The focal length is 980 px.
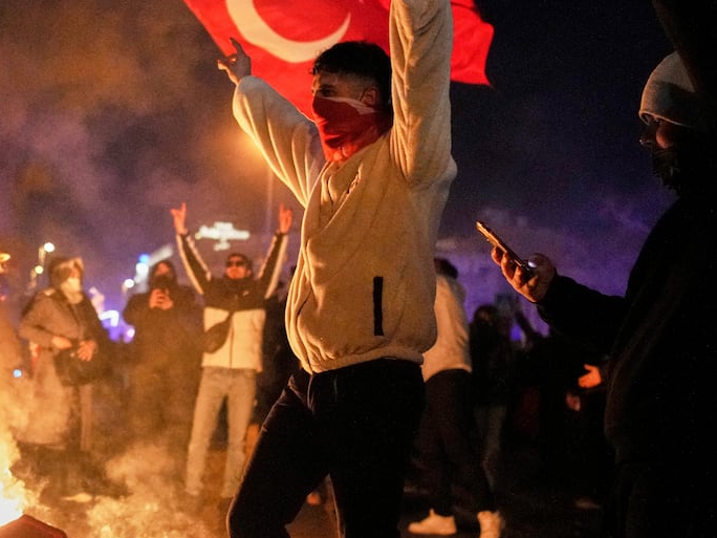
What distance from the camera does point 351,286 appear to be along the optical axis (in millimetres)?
2995

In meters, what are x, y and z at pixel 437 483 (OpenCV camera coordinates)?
(0.55, 1.57, 7.46)

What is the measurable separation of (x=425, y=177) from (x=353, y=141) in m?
0.34

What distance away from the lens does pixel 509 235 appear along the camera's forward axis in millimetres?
50049

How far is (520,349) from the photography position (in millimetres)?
14148

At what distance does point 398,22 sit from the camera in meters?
2.73

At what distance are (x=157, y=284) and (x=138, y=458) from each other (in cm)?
173

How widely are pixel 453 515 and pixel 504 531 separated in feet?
1.32

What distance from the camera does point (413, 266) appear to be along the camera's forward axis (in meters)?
3.00

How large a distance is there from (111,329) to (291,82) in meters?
41.3

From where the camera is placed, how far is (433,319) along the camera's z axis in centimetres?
311

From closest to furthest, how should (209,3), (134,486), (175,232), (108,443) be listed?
1. (175,232)
2. (209,3)
3. (134,486)
4. (108,443)

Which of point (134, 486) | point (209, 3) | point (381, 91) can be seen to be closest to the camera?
point (381, 91)

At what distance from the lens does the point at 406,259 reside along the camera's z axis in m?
2.98

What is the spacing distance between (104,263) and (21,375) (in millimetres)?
52844

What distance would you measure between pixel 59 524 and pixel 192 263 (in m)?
1.99

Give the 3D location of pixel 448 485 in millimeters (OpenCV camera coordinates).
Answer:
(630, 1586, 7506)

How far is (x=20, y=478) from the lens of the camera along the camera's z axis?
26.5 feet

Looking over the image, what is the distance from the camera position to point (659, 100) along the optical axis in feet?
7.57

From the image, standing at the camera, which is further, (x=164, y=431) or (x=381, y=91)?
(x=164, y=431)

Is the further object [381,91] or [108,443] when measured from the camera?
[108,443]

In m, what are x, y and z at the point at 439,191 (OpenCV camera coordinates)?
(0.24, -0.24, 3.10)
